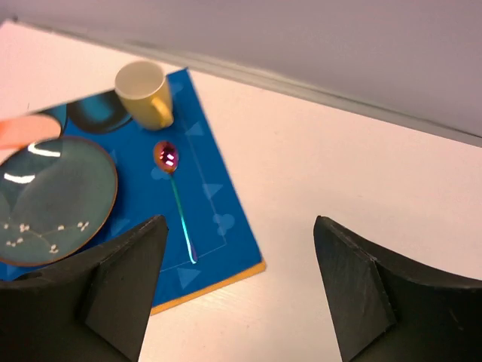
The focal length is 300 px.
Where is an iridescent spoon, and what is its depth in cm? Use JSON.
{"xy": [166, 154], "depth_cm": 49.2}
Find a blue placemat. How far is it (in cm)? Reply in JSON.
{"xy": [221, 235], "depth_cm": 45.3}
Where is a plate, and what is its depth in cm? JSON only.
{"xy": [59, 181], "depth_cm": 48.3}
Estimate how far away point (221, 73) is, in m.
0.60
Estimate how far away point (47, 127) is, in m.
0.54
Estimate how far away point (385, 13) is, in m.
0.42
